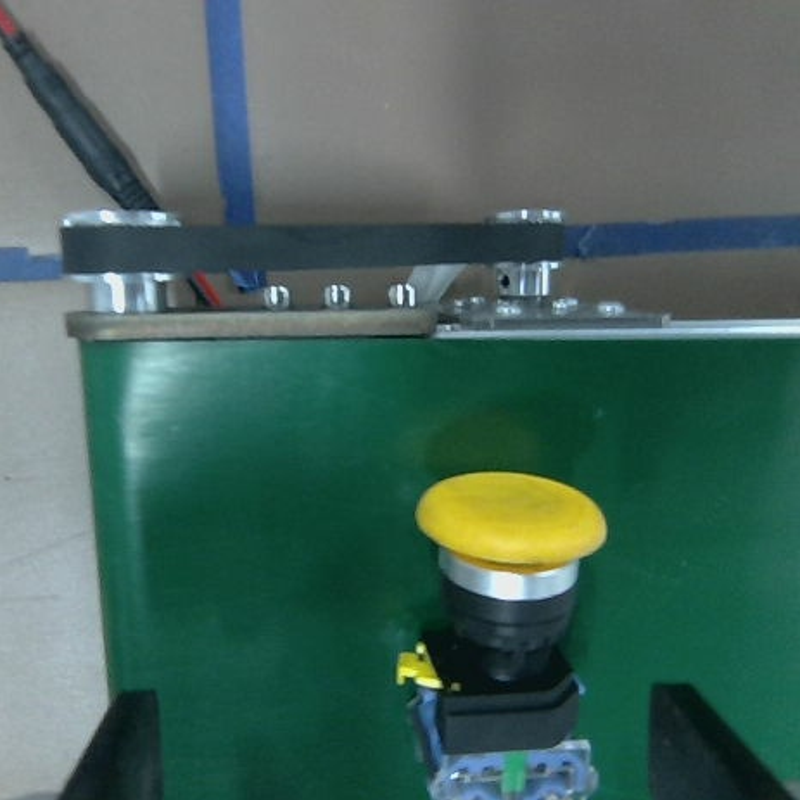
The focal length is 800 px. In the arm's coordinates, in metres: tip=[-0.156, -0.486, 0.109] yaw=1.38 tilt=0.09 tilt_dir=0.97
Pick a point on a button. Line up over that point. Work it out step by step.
Button: pixel (507, 657)
Spot straight below the gripper: (375, 636)
Error right in the picture ≈ 0.026 m
Error up in the picture ≈ 0.003 m
Picture right, in the arm's axes = (cos(yaw), sin(yaw)) = (cos(1.38), sin(1.38)) = (0.190, 0.982)
Picture up, in the arm's axes = (-sin(yaw), cos(yaw)) = (-0.982, 0.190)
Move = error right * picture right + error up * picture up = 0.026 * (0.190, 0.982) + 0.003 * (-0.982, 0.190) = (0.002, 0.026) m
Goal = tip + move = (-0.156, -0.486) + (0.002, 0.026) = (-0.154, -0.460) m
Length of the move = sqrt(0.002^2 + 0.026^2) = 0.026 m
Already lined up (within 0.02 m)? 0.026 >= 0.02, so no
